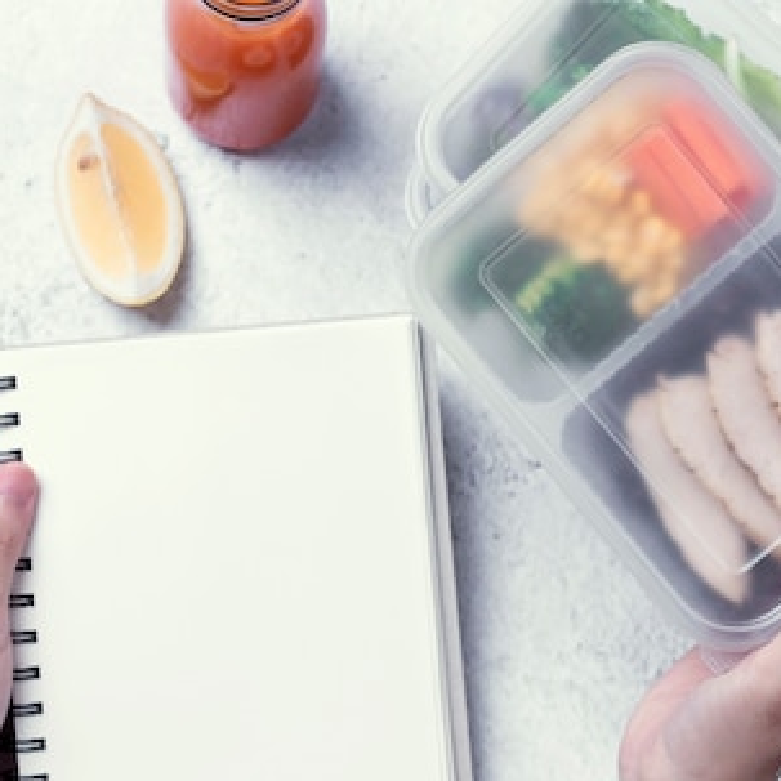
distance from the notebook near (233,619) to the lemon wedge near (119,204):
160 millimetres
the lemon wedge near (119,204) max extent:
80 millimetres
required jaw opening for the lemon wedge near (119,204):
45 millimetres
